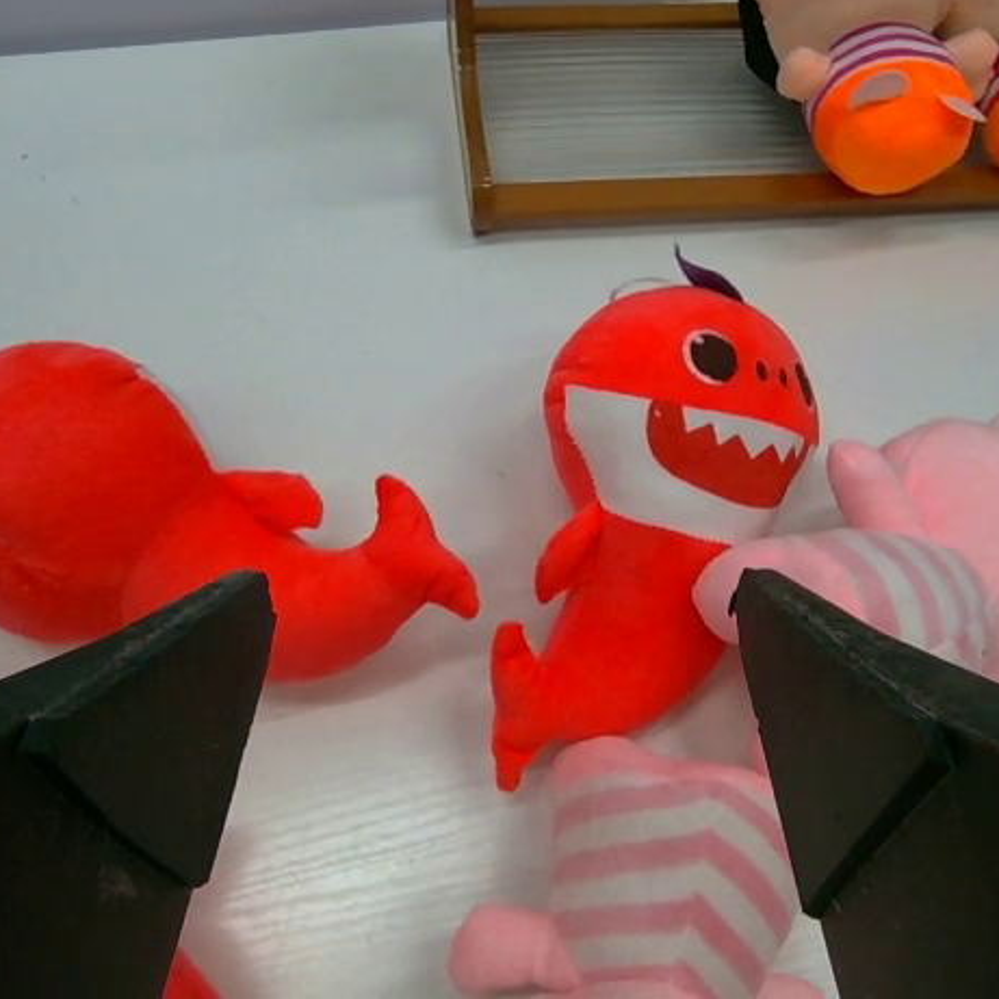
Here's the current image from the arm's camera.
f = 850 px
Quick sanity check: is the pink striped animal near (672,896) closer than 24 centimeters to the end effector tips? yes
How far should the hand move laterally to line up with the orange-footed striped doll near (841,40) (centimeters)? 17.3 to the right
how far forward must the claw go to be level with the orange-footed striped doll near (841,40)
Use centimeters. Digits only. 39.5
